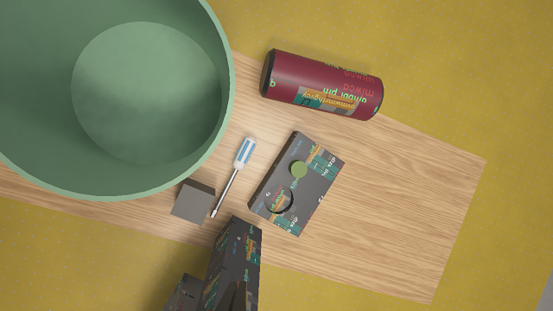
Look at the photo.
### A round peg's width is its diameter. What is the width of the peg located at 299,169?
roughly 1.9 cm

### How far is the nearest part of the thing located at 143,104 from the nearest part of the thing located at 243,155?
roughly 3.1 cm

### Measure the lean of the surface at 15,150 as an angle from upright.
roughly 0°

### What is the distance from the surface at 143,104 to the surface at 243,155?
roughly 12.2 cm

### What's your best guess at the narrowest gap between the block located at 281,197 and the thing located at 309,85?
roughly 2.8 cm

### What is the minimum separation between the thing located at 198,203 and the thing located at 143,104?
roughly 1.7 cm

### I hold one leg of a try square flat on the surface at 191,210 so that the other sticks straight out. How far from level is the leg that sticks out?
roughly 90°

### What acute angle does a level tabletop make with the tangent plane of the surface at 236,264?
roughly 69°

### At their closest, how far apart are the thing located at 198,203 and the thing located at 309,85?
roughly 11.9 cm

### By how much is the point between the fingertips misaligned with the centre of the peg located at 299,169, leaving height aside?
roughly 8.5 cm

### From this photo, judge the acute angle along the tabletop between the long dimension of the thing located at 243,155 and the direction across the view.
roughly 62°

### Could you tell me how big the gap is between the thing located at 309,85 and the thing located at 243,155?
roughly 4.7 cm

